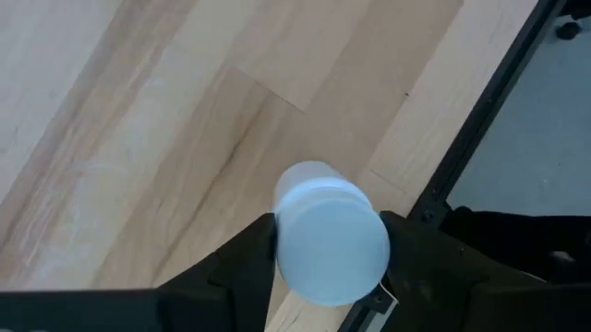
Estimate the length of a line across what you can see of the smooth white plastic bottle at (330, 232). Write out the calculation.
Physical size: about 3.3 cm
Endpoints: (277, 237), (386, 228)
Size in pixels = sqrt((386 - 277)^2 + (237 - 228)^2) = 109 px
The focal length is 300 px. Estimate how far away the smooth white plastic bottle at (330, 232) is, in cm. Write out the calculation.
Depth = focal length * physical size / size in pixels = 300 * 3.3 / 109 = 9.1 cm
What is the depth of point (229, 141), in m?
0.14
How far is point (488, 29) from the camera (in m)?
0.17
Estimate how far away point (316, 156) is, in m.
0.16
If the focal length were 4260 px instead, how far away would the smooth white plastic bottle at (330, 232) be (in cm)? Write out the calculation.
Depth = focal length * physical size / size in pixels = 4260 * 3.3 / 109 = 129.0 cm
